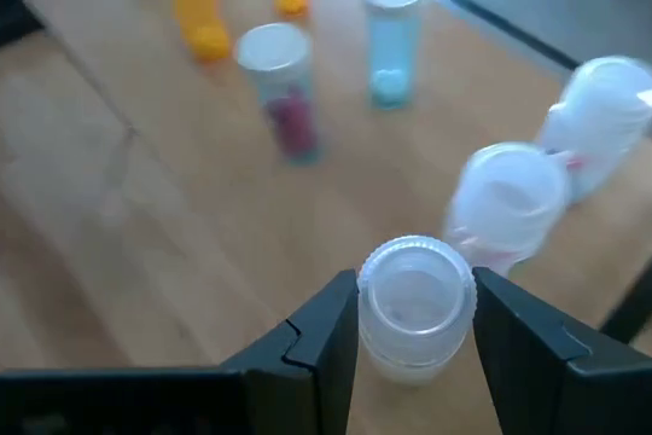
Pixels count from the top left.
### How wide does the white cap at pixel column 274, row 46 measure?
Looks like 2.7 centimeters.

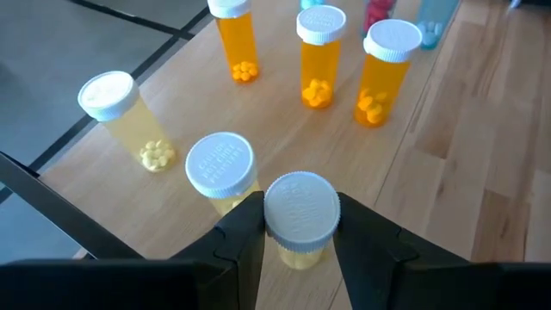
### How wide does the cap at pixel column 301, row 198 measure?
Looks like 2.4 centimeters.

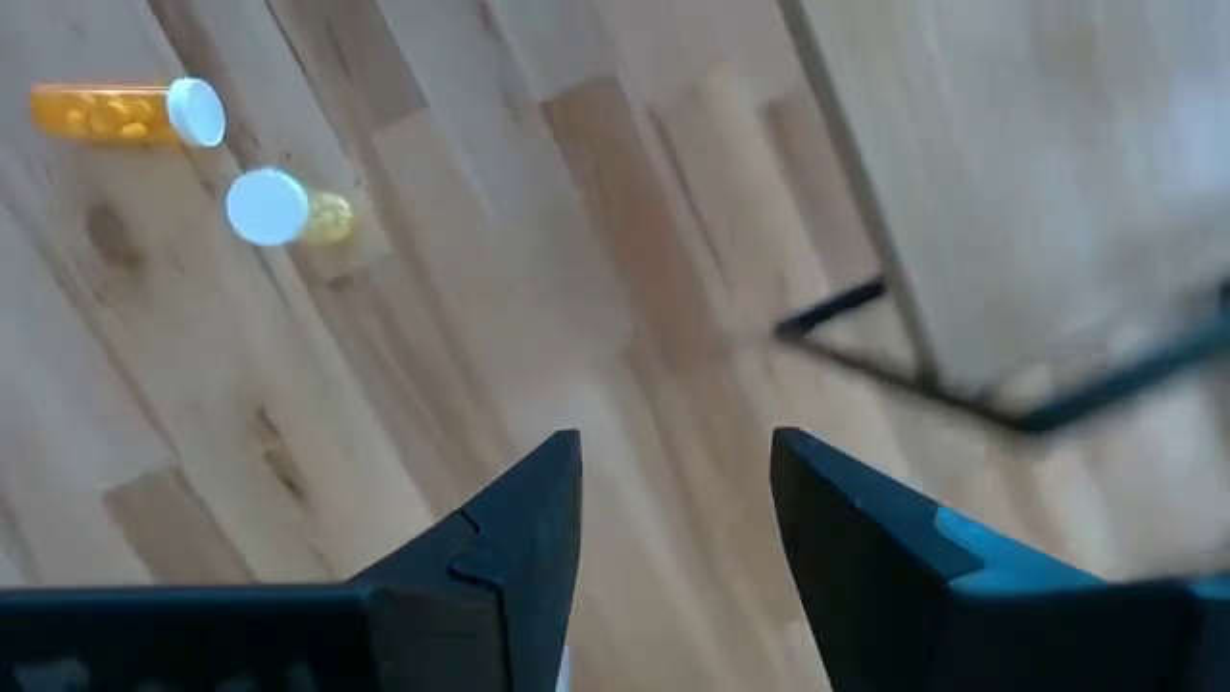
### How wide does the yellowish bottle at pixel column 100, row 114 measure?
Looks like 2.2 centimeters.

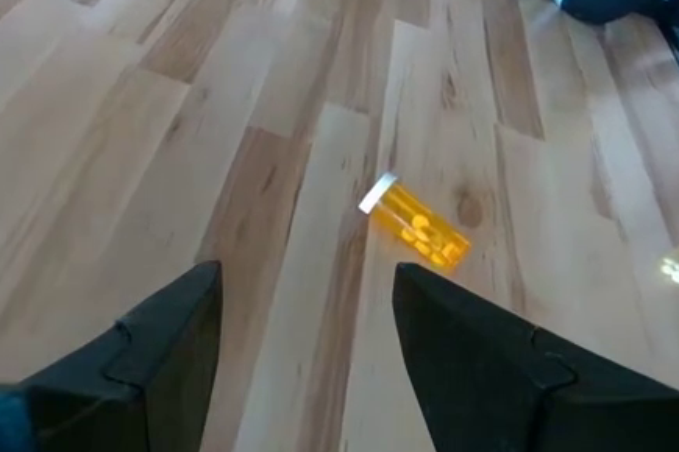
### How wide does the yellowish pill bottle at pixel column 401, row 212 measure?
Looks like 2.4 centimeters.

